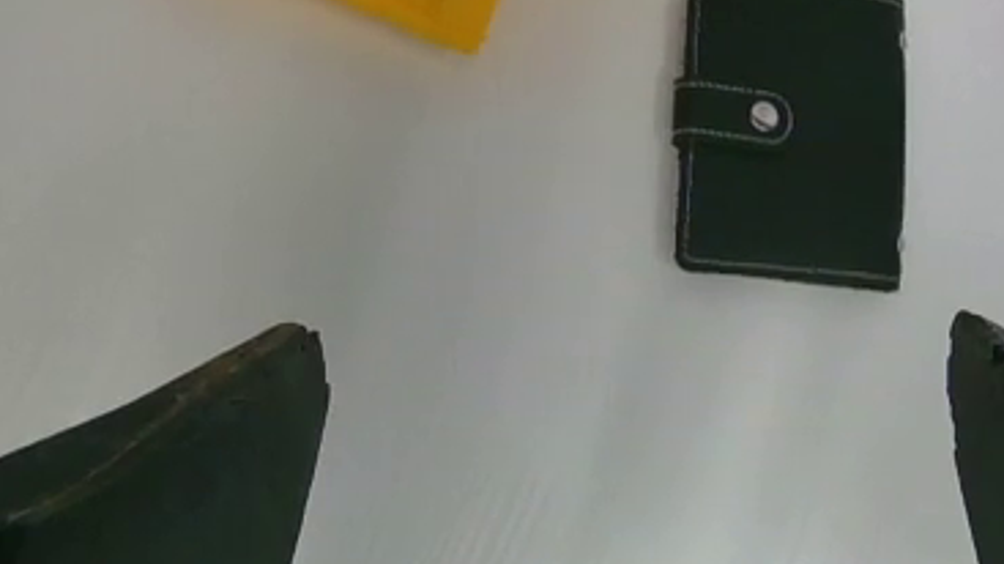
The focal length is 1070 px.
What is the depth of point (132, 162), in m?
0.33
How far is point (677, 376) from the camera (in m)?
0.35
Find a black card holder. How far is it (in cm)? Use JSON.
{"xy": [789, 113], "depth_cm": 35.8}
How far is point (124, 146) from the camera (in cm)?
32.6
